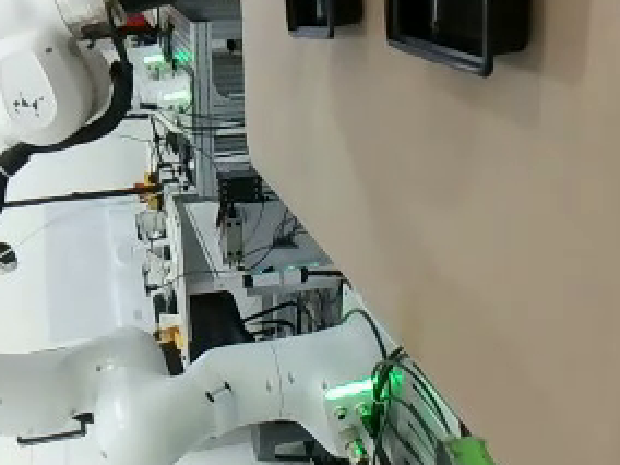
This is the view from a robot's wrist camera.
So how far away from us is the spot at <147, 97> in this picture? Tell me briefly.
About 264.3 cm from the camera.
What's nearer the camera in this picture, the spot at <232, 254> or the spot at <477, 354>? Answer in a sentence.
That's the spot at <477, 354>.
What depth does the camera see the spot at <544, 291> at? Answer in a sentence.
That's 40.5 cm.
